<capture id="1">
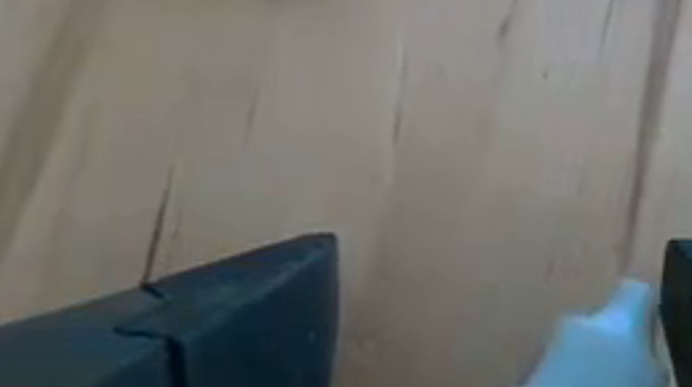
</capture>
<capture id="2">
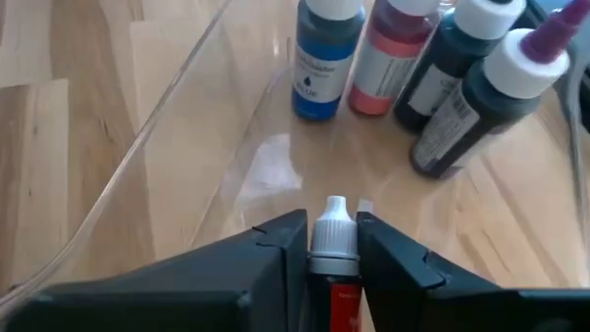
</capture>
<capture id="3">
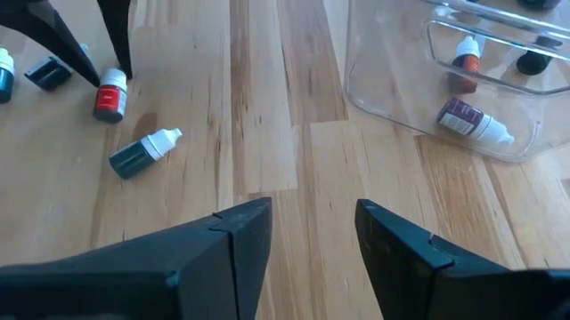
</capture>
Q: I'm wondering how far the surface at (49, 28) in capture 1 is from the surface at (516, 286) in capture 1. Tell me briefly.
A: Estimated: 7.2 centimetres.
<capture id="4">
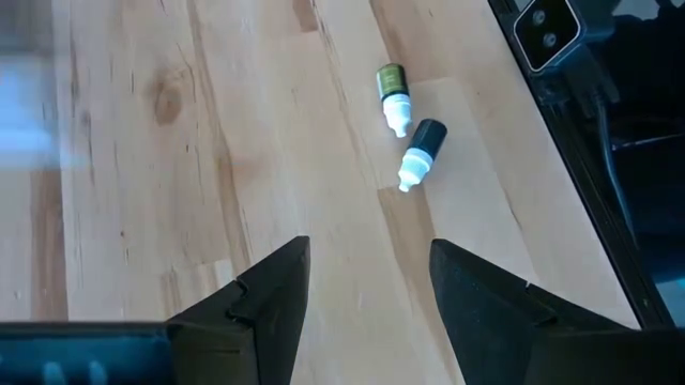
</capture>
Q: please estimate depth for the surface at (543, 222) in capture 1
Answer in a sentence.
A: The depth is 11.6 centimetres.
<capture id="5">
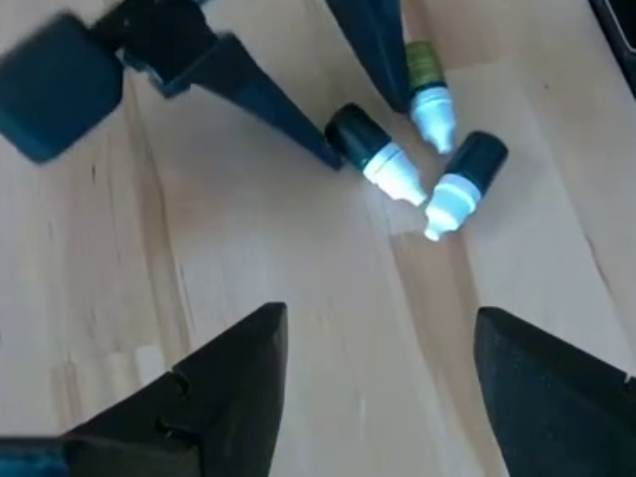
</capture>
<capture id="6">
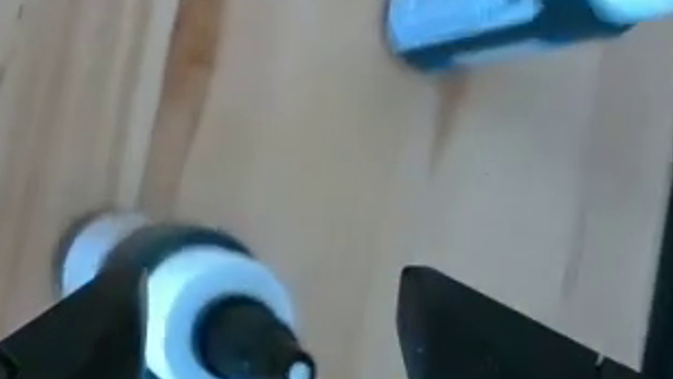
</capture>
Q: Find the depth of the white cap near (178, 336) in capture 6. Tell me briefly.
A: Approximately 12.2 centimetres.
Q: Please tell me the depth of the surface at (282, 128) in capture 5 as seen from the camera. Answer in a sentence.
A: I'd estimate 20.1 centimetres.
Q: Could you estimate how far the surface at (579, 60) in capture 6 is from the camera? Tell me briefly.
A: About 30.5 centimetres.
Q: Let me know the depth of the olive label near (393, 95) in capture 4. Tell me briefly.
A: Estimated at 22.2 centimetres.
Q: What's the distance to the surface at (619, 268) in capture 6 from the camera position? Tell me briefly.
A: Maybe 32.0 centimetres.
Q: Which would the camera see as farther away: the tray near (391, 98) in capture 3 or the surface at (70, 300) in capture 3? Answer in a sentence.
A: The tray near (391, 98) in capture 3 is farther.
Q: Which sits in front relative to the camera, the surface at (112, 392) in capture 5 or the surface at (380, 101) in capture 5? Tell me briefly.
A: Looks like the surface at (112, 392) in capture 5.
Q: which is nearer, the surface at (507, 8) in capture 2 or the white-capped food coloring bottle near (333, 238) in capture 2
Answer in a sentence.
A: The white-capped food coloring bottle near (333, 238) in capture 2 sits closer.
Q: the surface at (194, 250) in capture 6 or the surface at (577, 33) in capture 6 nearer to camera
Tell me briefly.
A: Going with the surface at (194, 250) in capture 6.
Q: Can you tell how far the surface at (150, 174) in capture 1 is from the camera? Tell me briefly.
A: 11.6 centimetres.
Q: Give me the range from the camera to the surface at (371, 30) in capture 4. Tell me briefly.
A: Maybe 25.6 centimetres.
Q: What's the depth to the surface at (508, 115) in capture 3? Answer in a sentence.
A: I'd estimate 21.6 centimetres.
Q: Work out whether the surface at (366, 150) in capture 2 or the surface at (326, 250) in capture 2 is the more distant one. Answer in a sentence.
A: The surface at (366, 150) in capture 2 sits farther back.
